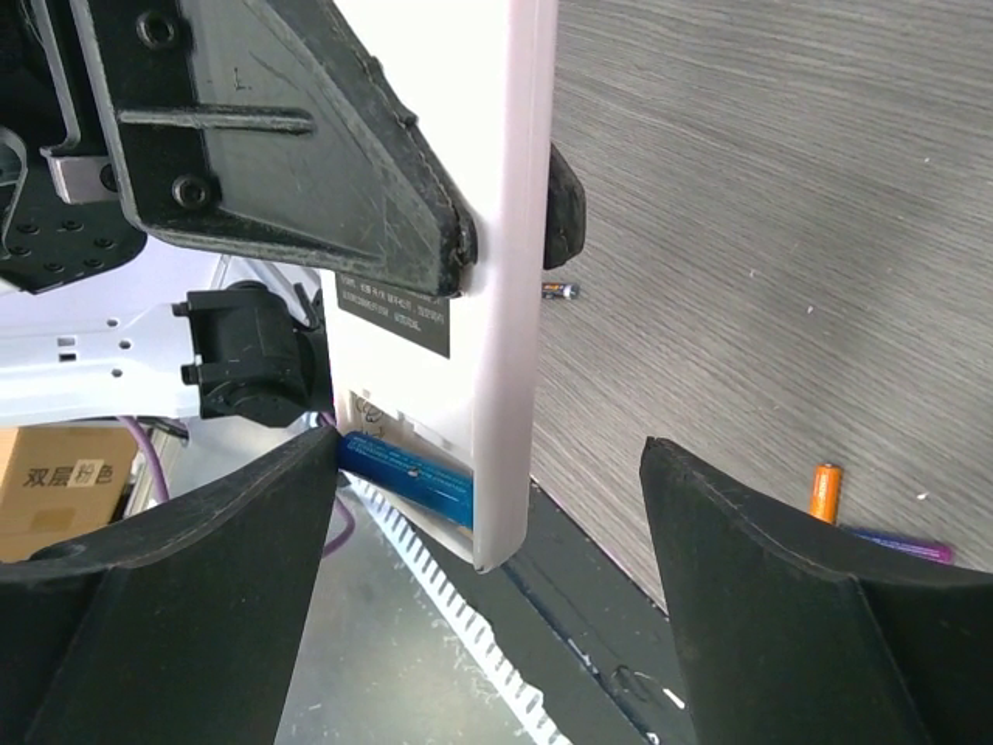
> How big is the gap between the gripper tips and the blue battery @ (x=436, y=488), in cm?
3.1 centimeters away.
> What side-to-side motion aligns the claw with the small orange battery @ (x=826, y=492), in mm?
Best guess: 150 millimeters to the right.
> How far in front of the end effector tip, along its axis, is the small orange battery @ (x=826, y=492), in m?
The small orange battery @ (x=826, y=492) is 0.051 meters ahead.
